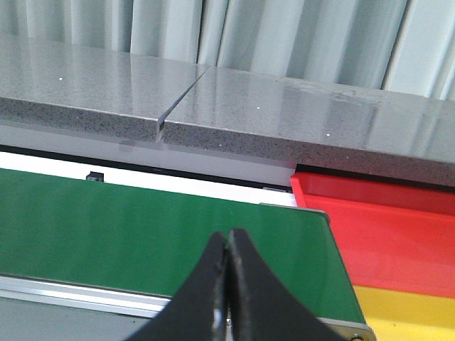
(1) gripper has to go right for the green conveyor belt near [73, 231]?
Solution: no
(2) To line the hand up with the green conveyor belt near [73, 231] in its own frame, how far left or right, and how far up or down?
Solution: Shift 13.6 centimeters left and 9.3 centimeters down.
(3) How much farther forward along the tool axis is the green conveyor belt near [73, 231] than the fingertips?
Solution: 16.7 centimeters ahead.
